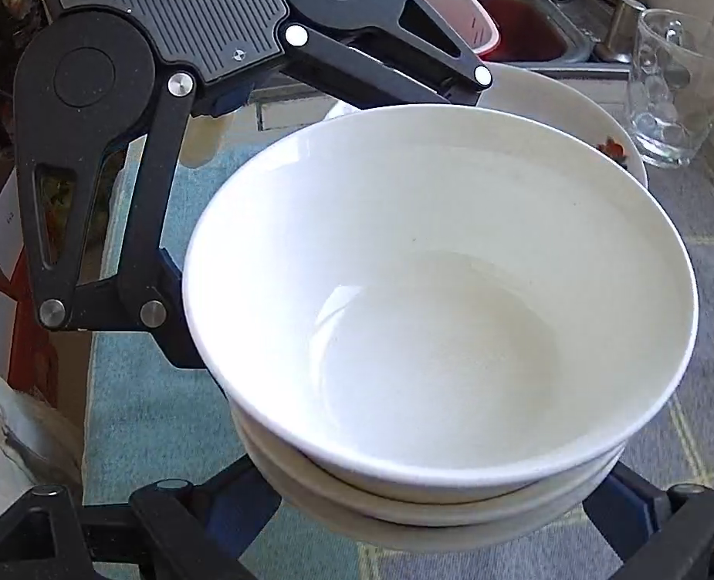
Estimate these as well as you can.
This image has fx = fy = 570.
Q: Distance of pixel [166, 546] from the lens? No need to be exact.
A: 7 cm
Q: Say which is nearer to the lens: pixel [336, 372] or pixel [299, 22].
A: pixel [336, 372]
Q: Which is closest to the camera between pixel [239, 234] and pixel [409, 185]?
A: pixel [239, 234]
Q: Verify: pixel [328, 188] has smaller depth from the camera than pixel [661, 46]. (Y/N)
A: Y
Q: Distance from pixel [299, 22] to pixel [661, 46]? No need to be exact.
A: 25 cm
